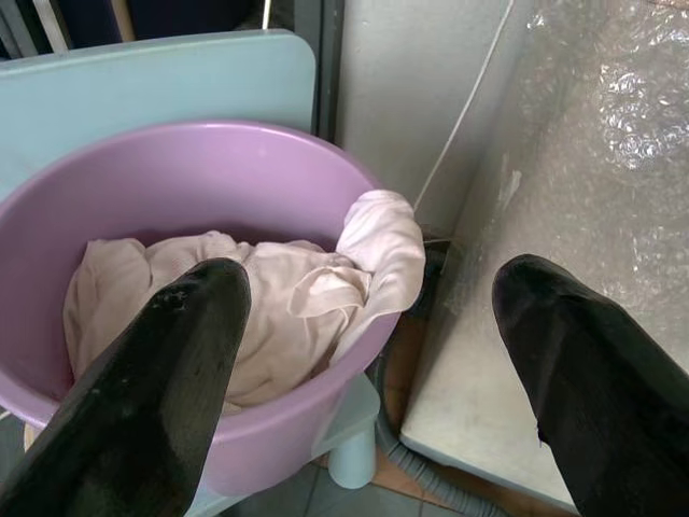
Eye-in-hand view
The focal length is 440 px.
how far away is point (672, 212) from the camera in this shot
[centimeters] Approximately 27.1 centimeters.
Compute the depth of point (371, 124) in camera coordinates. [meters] Maybe 0.908 meters.
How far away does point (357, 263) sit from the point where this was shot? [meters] Depth: 0.357 meters.
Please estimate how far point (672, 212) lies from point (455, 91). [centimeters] roughly 62.0 centimeters
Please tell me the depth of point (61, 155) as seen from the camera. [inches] Its depth is about 16.1 inches.
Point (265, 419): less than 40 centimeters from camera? yes
